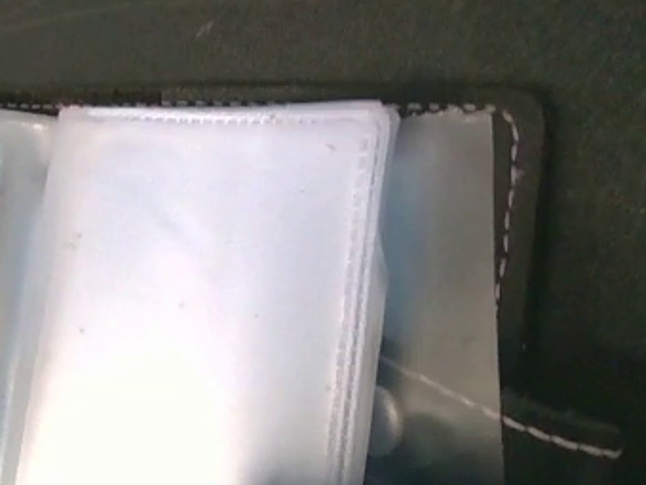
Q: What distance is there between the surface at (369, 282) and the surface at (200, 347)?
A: 25 mm
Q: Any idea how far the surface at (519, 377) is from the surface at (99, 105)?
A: 82 mm
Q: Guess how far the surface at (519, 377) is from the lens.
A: 97 mm
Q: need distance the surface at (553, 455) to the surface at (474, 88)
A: 49 mm
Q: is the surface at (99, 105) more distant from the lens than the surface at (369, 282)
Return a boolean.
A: true
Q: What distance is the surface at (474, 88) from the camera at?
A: 104 mm
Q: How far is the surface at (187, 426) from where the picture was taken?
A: 100 mm
